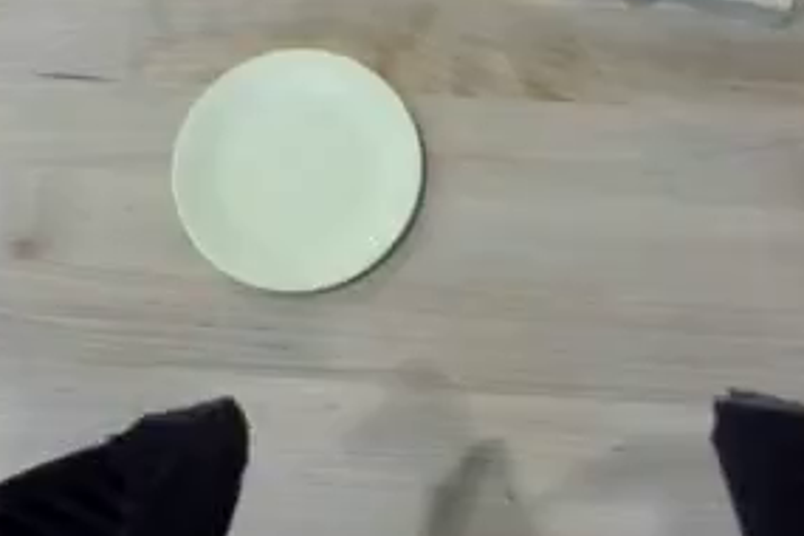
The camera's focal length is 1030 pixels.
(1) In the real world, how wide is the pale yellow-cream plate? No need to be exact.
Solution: roughly 0.12m
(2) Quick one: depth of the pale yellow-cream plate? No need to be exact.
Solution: roughly 0.48m
